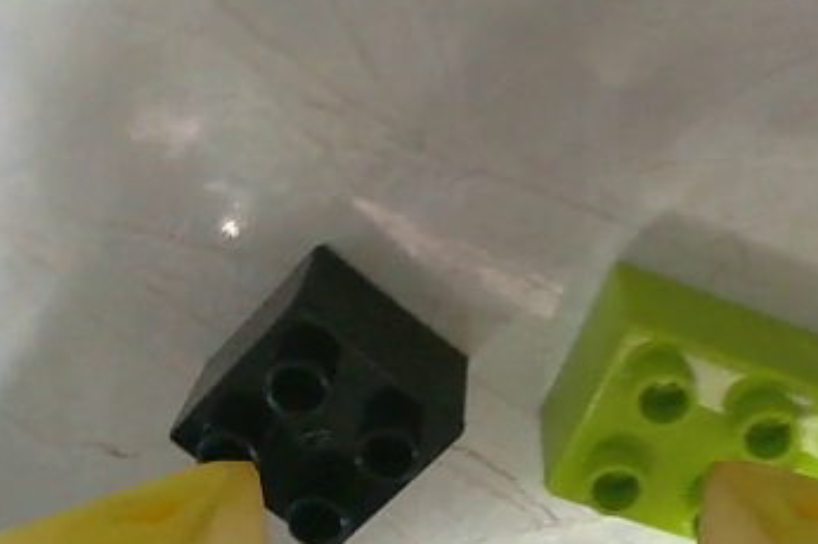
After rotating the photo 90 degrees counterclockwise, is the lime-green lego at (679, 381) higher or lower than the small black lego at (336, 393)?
Higher
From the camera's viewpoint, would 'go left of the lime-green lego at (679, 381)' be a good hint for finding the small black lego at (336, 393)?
Yes
